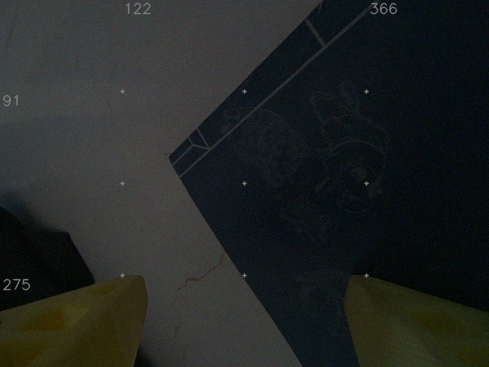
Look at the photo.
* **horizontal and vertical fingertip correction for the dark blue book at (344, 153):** Right: 2.7 cm, up: 4.2 cm
